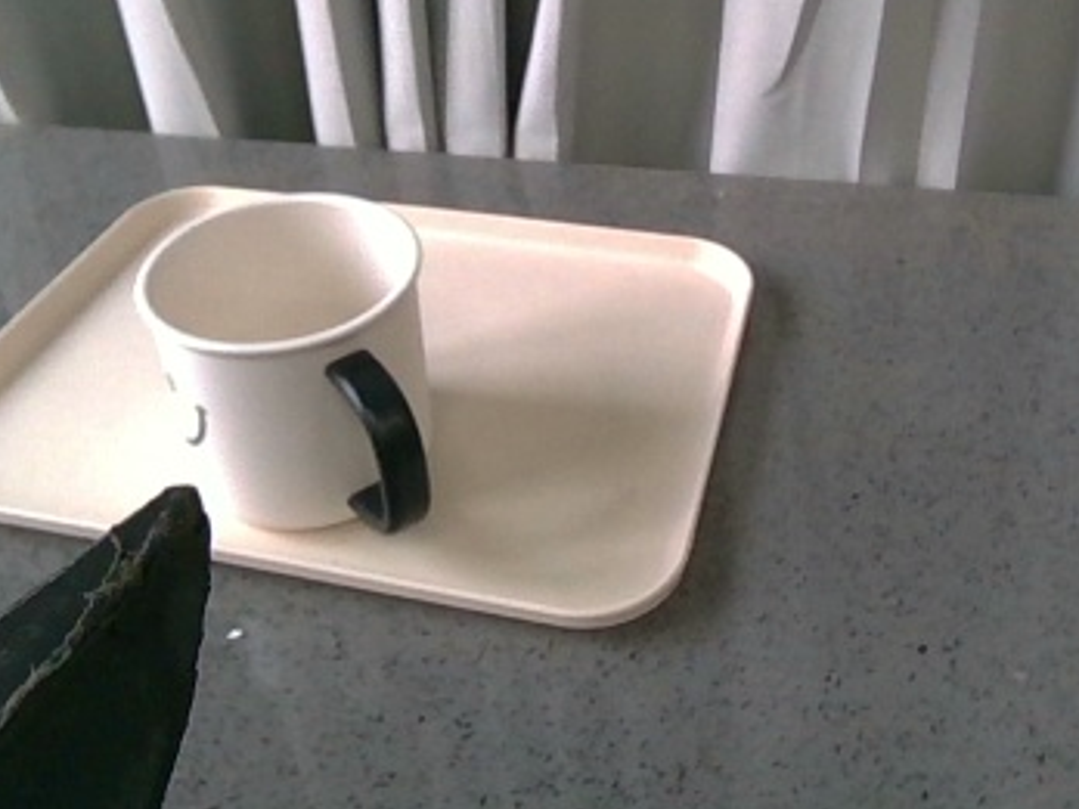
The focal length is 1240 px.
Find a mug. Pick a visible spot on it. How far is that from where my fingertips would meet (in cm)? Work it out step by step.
Where the fingertips would meet: pixel (718, 530), depth ~ 10.0 cm
Mug: pixel (280, 302), depth ~ 45.8 cm
Forward = object depth - fingertip depth = 45.8 - 10.0 = 35.8 cm
Right of the fingertips ~ -13.4 cm
Down from the fingertips ~ -0.4 cm
Straight-line distance = sqrt(forward**2 + right**2 + down**2) = sqrt(35.8**2 + (-13.4)**2 + (-0.4)**2) = 38.2 cm
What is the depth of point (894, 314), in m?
0.54
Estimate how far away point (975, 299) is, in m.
0.55
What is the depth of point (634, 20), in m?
0.62
